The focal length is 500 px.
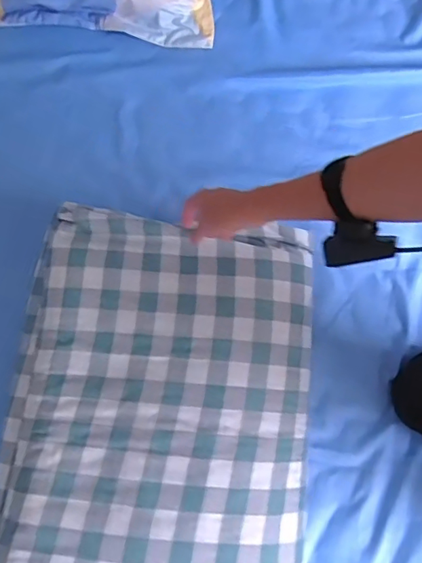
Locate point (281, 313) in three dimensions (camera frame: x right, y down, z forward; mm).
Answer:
(104, 43, 752)

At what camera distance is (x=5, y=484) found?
2.469 feet

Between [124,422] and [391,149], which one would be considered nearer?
[391,149]

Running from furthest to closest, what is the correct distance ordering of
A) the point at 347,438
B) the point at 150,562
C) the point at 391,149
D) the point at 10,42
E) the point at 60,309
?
the point at 10,42 > the point at 347,438 > the point at 60,309 > the point at 150,562 > the point at 391,149

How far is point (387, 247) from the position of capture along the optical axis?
48.7 cm

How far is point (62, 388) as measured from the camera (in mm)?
726

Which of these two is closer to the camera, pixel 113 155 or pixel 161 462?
pixel 161 462

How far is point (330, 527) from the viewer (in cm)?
84.0

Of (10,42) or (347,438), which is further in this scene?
(10,42)

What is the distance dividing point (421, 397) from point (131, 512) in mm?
415

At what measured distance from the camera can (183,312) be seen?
730 mm

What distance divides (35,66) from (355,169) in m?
0.752

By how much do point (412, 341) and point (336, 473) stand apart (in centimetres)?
24.9

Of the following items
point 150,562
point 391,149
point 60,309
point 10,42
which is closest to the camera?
point 391,149

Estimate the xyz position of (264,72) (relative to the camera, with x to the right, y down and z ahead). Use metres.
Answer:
(0.107, -0.411, 0.937)

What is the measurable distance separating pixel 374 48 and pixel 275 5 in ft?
0.724

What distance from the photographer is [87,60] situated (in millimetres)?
942

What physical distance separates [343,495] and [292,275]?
35.8cm

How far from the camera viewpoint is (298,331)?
0.759m

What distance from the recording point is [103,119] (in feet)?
3.004

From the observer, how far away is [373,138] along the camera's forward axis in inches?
35.86

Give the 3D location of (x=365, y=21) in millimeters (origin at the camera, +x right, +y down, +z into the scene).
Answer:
(315, -529, 955)

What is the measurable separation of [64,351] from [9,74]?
58.4cm
